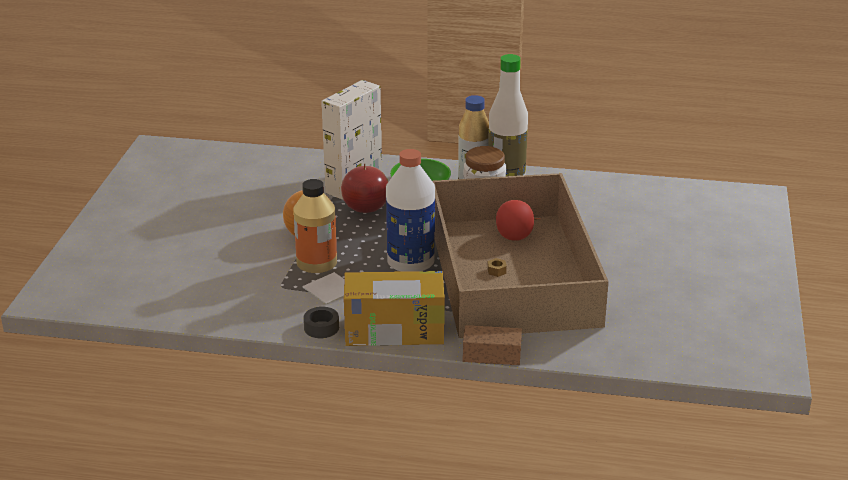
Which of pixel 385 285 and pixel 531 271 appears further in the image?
pixel 531 271

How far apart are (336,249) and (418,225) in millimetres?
134

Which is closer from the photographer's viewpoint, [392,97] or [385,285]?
[385,285]

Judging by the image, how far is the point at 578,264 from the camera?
195.4cm

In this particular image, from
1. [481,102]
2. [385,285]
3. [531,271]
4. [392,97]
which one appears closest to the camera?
[385,285]

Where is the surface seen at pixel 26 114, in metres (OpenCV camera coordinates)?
(-1.304, -0.412, 4.437)

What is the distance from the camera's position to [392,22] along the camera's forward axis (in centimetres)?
509.6

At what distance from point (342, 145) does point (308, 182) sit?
0.186 metres

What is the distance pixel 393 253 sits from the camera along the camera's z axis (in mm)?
1947

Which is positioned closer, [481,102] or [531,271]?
[531,271]

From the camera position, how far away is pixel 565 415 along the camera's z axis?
3.114m

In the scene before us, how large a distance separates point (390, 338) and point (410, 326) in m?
0.033

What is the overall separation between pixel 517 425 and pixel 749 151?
155.2cm

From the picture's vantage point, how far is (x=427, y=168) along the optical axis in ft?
7.193

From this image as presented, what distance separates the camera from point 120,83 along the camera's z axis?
4.639 metres

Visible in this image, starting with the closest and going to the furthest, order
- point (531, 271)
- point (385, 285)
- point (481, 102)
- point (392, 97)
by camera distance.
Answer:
point (385, 285), point (531, 271), point (481, 102), point (392, 97)

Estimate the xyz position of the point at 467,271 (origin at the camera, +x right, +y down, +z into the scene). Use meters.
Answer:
(0.063, 0.045, 1.949)

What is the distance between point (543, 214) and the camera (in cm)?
207.9

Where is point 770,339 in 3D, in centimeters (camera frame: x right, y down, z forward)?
(46.4, 13.3, 181.3)

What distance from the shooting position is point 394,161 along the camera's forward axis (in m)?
2.240

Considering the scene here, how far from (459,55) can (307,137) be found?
0.567 meters

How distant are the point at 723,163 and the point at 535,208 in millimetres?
2215

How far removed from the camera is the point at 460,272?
1.946 m
